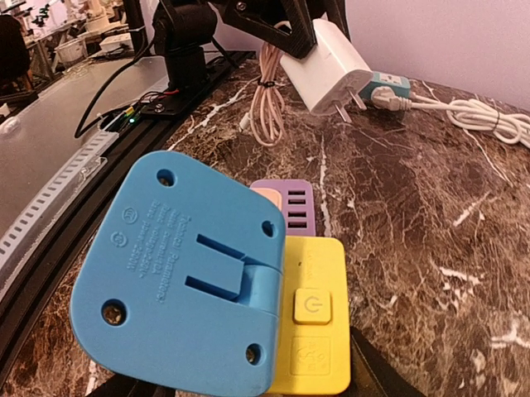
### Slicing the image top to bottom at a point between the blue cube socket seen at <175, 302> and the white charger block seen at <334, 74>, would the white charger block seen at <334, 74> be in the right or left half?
right

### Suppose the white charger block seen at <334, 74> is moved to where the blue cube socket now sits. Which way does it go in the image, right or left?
left

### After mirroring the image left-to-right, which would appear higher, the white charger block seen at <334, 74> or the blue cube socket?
the white charger block

